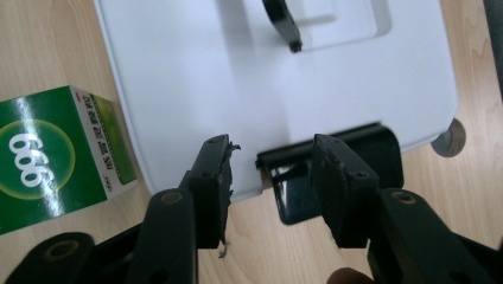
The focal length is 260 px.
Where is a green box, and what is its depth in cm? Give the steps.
Pixel: (67, 169)
Edges: (33, 95), (70, 211)
Span in the image = sqrt((70 - 33)^2 + (211 - 95)^2) = 122 px
True span ≈ 8.2 cm
Depth = focal length * true span / span in the image = 260 * 8.2 / 122 = 17.5 cm
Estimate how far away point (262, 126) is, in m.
0.127
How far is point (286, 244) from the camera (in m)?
0.275
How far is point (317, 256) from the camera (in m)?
0.280
